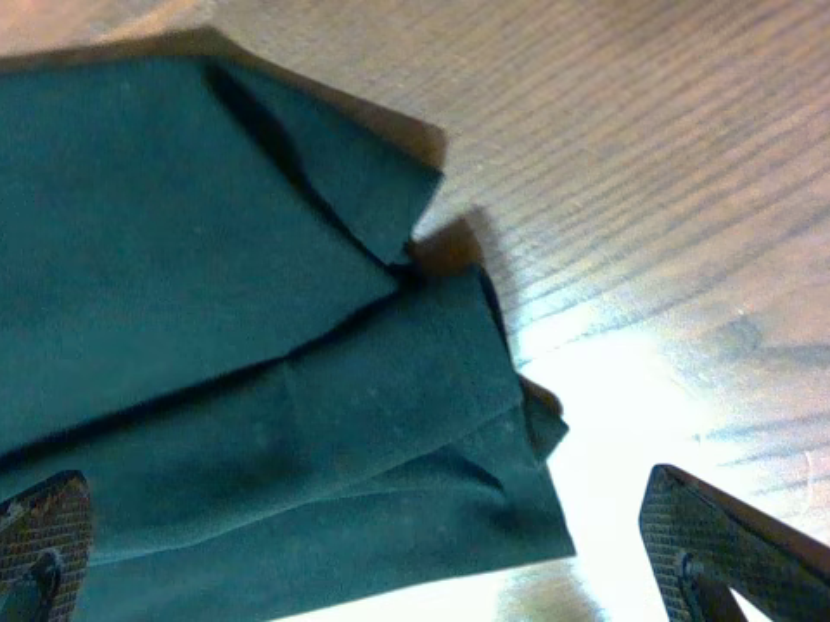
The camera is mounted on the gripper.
The black fabric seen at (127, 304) sits 166mm from the gripper's fingertips.
